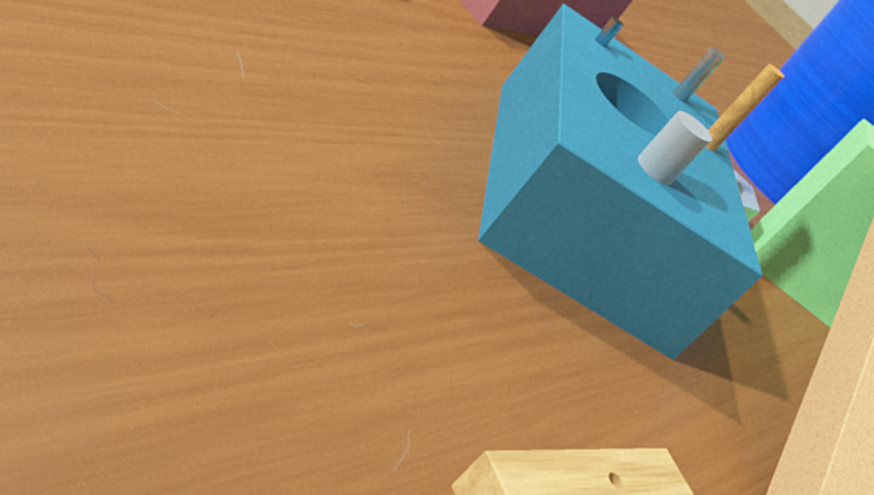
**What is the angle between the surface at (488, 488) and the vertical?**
0 deg

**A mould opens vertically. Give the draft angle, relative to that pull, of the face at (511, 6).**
0 deg

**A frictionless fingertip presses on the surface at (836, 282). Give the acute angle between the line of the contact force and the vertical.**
90 deg

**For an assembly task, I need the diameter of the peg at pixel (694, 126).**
1.5cm

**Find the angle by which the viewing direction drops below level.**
31 deg

